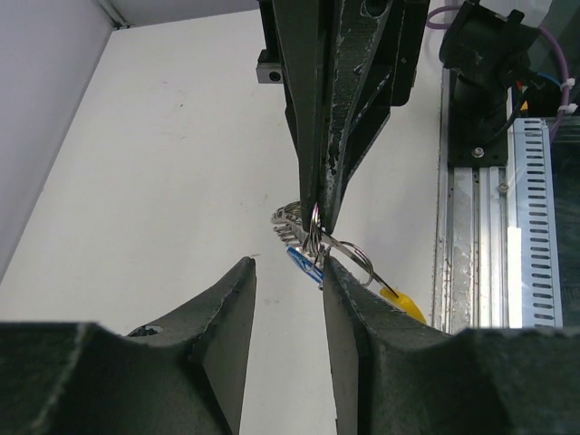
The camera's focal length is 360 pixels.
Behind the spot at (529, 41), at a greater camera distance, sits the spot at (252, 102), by 24 cm.
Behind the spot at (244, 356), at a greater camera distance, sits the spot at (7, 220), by 52 cm.
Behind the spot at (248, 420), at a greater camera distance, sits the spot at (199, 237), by 11 cm.
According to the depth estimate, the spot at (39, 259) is 61 cm from the camera.
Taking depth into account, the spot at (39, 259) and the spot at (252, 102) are 46 cm apart.
